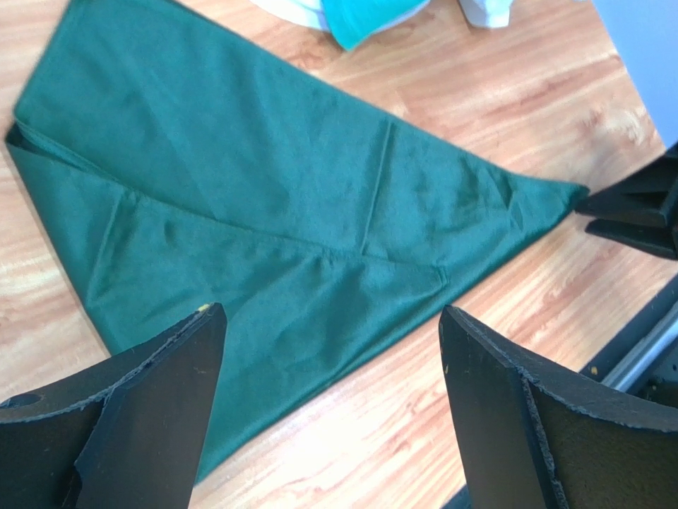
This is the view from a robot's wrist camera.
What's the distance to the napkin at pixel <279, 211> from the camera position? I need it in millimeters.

339 millimeters

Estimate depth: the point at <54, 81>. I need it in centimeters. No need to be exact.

29 centimeters

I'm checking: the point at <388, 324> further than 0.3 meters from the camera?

Yes

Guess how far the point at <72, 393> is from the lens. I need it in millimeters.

76 millimeters

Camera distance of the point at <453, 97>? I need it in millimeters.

435 millimeters

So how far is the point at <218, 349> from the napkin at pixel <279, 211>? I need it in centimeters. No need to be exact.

21 centimeters

